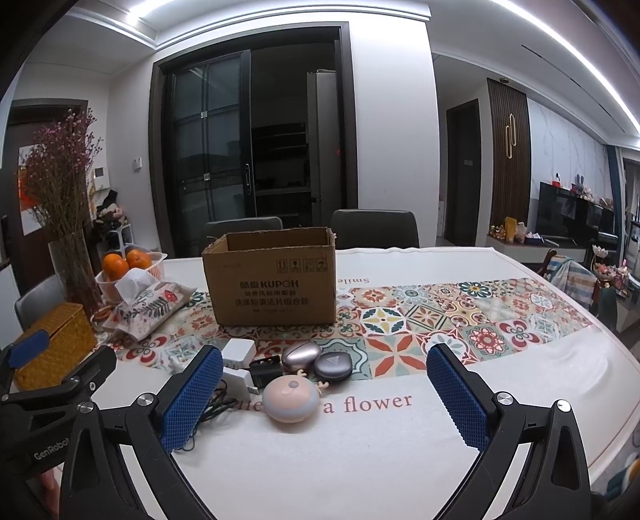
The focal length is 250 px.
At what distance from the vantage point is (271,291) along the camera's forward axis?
413 millimetres

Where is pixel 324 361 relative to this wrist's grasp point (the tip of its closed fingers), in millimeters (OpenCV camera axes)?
(0, 81, 194)

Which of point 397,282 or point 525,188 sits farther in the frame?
point 525,188

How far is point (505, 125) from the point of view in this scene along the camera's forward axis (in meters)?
1.821

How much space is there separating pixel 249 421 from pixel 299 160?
3455mm

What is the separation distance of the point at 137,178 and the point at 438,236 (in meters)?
4.012

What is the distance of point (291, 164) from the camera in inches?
126.99

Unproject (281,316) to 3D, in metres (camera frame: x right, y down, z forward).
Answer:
(-0.076, 0.073, 0.434)

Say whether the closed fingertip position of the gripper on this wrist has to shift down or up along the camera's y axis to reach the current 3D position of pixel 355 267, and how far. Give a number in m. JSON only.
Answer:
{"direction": "up", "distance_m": 0.058}

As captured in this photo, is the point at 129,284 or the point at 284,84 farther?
the point at 284,84

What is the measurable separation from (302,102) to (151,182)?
7.915ft

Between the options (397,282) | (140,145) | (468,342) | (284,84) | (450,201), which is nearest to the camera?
(468,342)

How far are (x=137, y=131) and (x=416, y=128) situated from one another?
2114 mm

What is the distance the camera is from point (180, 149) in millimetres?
1483

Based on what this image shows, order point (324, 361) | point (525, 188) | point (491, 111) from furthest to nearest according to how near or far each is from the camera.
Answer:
point (525, 188), point (491, 111), point (324, 361)

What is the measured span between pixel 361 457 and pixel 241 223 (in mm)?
887

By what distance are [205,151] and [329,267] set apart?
1.678 metres

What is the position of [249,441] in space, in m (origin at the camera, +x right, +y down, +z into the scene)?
(-0.085, 0.192, 0.229)

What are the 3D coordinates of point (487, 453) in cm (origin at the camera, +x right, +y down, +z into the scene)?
(4.4, 4.8, 4.1)

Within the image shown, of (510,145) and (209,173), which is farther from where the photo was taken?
(510,145)

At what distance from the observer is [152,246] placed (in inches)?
65.60

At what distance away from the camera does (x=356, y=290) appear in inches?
22.37

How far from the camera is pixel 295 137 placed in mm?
3066

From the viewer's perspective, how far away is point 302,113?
2.910m

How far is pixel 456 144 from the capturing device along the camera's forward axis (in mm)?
2861

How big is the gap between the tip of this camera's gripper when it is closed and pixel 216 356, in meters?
0.057

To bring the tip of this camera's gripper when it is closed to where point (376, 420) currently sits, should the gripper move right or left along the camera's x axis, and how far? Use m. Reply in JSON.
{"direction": "right", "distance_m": 0.062}
